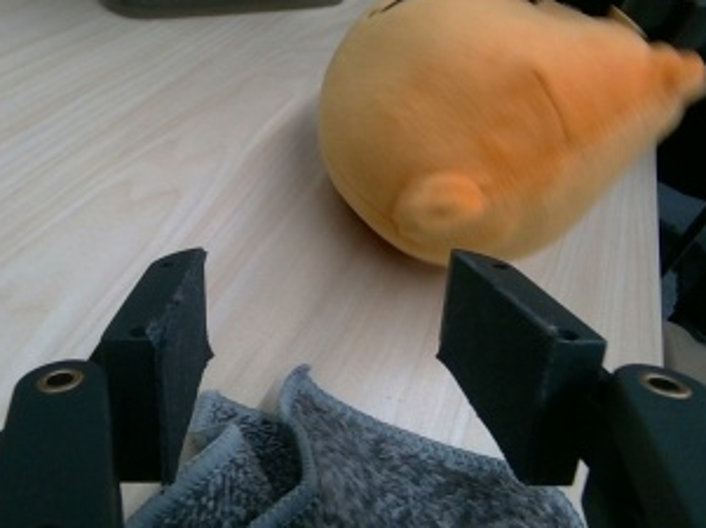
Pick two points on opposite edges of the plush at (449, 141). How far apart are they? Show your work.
Actual size ≈ 11.2 cm
Opposite edges: (367, 224), (577, 13)
Size in pixels = √((577 - 367)² + (224 - 13)²) = 298 px
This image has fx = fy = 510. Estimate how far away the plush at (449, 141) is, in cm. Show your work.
Distance from the camera = focal length · actual size / size in pixels = 510 · 11.2 / 298 = 19.2 cm
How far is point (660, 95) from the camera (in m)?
0.176
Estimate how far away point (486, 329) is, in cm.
8.7
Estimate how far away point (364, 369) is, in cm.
20.1
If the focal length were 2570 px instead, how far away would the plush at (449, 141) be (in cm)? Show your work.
Distance from the camera = focal length · actual size / size in pixels = 2570 · 11.2 / 298 = 96.6 cm
